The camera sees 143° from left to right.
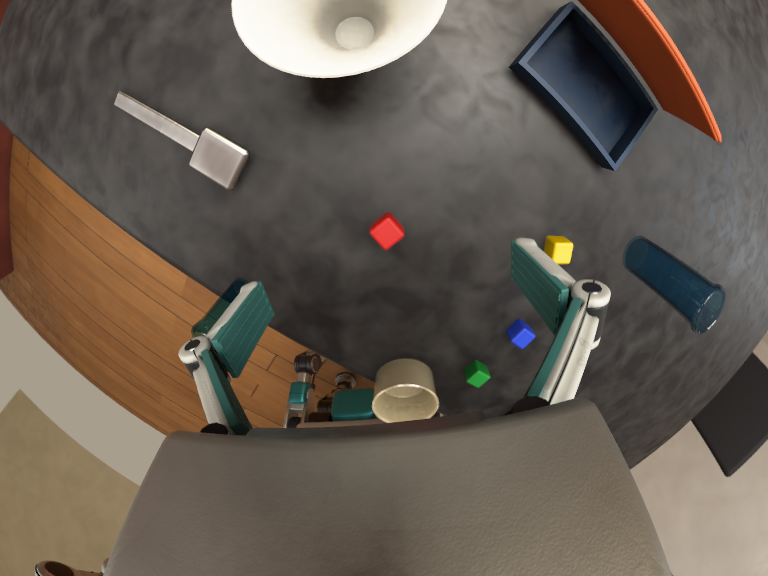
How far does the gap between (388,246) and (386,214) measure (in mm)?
27

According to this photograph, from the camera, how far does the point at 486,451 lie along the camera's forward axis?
0.04m

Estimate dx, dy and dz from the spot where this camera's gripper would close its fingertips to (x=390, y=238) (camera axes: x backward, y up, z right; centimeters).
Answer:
(-7.7, 3.5, 0.5)

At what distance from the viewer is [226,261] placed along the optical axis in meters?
0.28

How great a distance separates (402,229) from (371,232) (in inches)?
1.05

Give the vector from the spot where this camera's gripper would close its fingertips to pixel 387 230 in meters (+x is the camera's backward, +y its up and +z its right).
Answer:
(-0.073, 0.041, 0.002)

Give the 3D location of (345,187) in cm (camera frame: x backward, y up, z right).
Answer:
(-25.0, 8.5, -3.3)

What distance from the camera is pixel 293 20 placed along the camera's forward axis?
0.455 feet

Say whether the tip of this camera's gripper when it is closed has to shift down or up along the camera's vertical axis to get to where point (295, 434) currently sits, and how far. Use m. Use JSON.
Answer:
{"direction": "down", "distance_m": 0.037}

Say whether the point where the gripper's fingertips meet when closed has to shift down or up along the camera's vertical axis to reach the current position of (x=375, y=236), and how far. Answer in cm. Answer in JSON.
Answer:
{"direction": "up", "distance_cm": 3.6}

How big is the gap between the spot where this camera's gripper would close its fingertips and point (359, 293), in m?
0.13

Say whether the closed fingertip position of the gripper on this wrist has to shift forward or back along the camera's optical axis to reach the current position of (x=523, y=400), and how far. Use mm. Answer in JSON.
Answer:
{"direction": "back", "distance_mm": 117}

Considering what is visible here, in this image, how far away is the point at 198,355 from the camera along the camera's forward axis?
115 mm

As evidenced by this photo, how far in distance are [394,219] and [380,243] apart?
0.02 metres

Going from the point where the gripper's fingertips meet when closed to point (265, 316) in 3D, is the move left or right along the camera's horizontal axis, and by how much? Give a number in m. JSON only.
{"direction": "left", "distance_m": 0.071}

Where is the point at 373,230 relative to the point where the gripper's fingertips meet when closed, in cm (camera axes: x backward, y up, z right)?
(-7.4, 4.1, -0.9)

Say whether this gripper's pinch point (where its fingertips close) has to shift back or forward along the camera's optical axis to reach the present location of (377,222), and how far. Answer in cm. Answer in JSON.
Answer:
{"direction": "forward", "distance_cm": 8.0}

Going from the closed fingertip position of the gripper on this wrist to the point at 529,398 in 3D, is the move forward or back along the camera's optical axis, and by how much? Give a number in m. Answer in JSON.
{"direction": "back", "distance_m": 0.117}

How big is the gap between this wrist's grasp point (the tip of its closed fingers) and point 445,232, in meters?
0.12

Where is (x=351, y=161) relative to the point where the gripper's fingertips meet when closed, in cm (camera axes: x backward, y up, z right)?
(-6.7, 9.9, -2.8)
